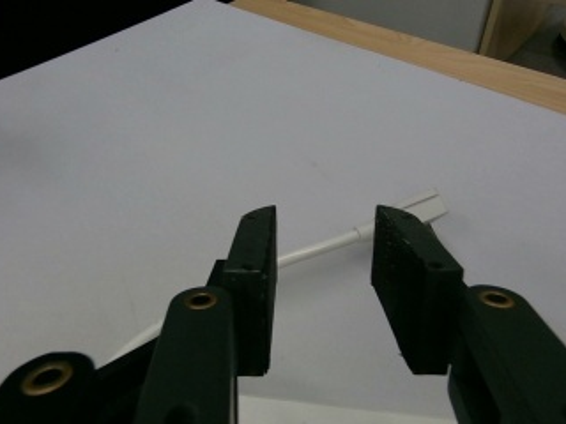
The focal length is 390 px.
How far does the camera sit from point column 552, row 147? 28.0 cm.
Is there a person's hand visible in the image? No, there is not.
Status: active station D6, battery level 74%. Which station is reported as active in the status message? The active station is D6.
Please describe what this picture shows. Two dark gripper fingers are positioned above a white surface on which a white cable with a flat, rectangular end is lying.
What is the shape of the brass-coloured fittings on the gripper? Round, ring-like.
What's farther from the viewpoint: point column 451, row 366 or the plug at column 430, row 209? The plug at column 430, row 209.
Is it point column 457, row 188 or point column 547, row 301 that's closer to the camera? Point column 547, row 301.
